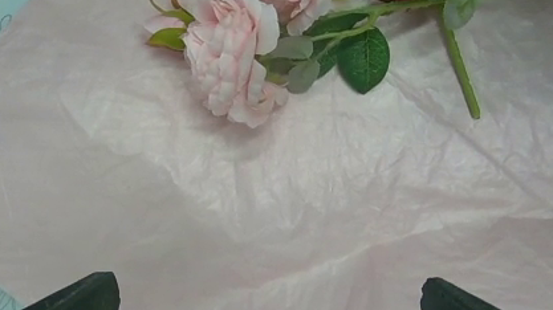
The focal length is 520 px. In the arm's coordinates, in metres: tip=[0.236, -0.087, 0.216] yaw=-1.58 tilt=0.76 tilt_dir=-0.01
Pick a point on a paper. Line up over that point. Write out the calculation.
Paper: pixel (272, 252)
Spot straight below the gripper: (271, 216)
Error right in the picture ≈ 0.001 m
Error up in the picture ≈ -0.024 m
Picture right, in the arm's axes = (cos(yaw), sin(yaw)) = (cos(-1.58), sin(-1.58)) = (-0.009, -1.000)
Picture up, in the arm's axes = (-sin(yaw), cos(yaw)) = (1.000, -0.009)
Move = error right · picture right + error up · picture up = 0.001 · (-0.009, -1.000) + (-0.024) · (1.000, -0.009) = (-0.024, -0.001) m
Target = tip + move = (0.236, -0.087) + (-0.024, -0.001) = (0.212, -0.088) m
Distance to move = √((-0.024)² + (-0.001)²) = 0.024 m
Already lined up (within 0.02 m)? 0.024 ≥ 0.02, so no
